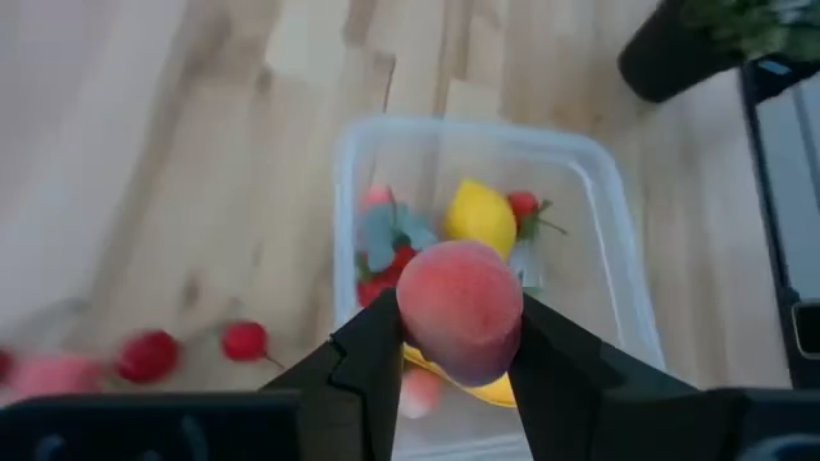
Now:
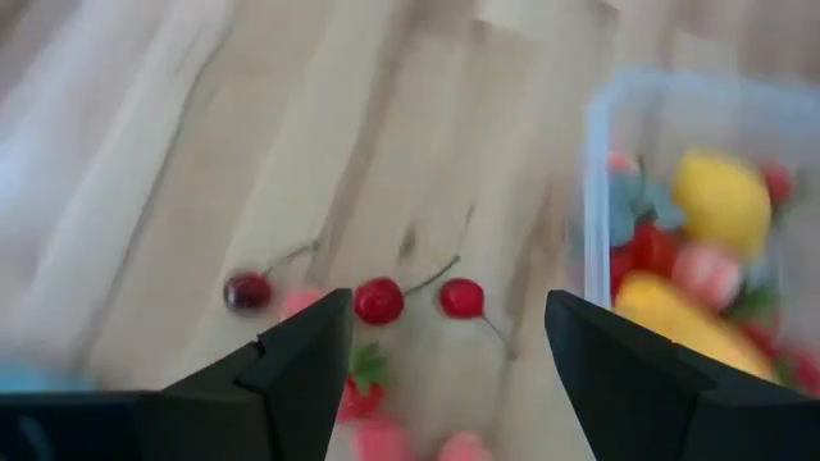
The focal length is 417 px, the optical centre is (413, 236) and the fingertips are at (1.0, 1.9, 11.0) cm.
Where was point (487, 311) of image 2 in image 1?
[276, 350]
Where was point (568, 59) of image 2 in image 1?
[351, 104]
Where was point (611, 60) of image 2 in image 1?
[391, 104]
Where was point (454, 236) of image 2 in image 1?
[239, 281]
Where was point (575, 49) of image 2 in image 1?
[357, 94]
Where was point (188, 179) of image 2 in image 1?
out of view
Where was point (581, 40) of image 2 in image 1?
[362, 86]
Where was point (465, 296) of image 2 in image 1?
[244, 339]
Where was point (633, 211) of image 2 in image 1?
[392, 238]
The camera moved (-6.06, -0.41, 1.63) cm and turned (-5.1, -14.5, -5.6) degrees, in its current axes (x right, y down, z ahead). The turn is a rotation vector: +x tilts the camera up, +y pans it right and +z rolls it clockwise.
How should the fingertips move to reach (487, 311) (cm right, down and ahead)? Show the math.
In image 1: (276, 350)
Lens distortion: small
With the camera's turn undone = (276, 350) rotated by (5.1, 14.5, 5.6) degrees = (380, 298)
Parallax in x = 380 − 487 = -107 px
Pixels from centre = 380 − 413 = -33 px
Depth = (focal length × move right − pixels from centre × move ahead) ÷ parallax = (417 × (-6.06) − (-33) × 1.63) ÷ (-107) = (-2527.02 − (-53.79)) ÷ (-107) = -2473.23 ÷ (-107) = 23.1 cm
Right of the camera = (x − centre x) × depth ÷ focal length = (487 − 413) × 23.1 ÷ 417 = 4.1 cm
Down from the camera = (y − centre y) × depth ÷ focal length = (311 − 236) × 23.1 ÷ 417 = 4.2 cm
From the fingertips = (right, down, depth) − fingertips = (4.1, 4.2, 23.1) − (1.0, 1.9, 11.0) = (3.1, 2.3, 12.1) cm
If I closed now, would that point be between the fingertips? no
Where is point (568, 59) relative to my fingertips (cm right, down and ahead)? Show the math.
In image 1: (351, 104)
Lens distortion: small
With the camera's turn undone = (351, 104) rotated by (5.1, 14.5, 5.6) degrees = (472, 62)
Parallax in x = 472 − 568 = -96 px
Pixels from centre = 472 − 413 = 59 px
Depth = (focal length × move right − pixels from centre × move ahead) ÷ parallax = (417 × (-6.06) − 59 × 1.63) ÷ (-96) = (-2527.02 − 96.17) ÷ (-96) = -2623.19 ÷ (-96) = 27.3 cm
Right of the camera ≈ 10.3 cm
Down from the camera ≈ -11.8 cm
From the fingertips = (right, down, depth) − fingertips = (10.3, -11.8, 27.3) − (1.0, 1.9, 11.0) = (9.3, -13.7, 16.3) cm
If I closed now, would that point be between the fingertips? no
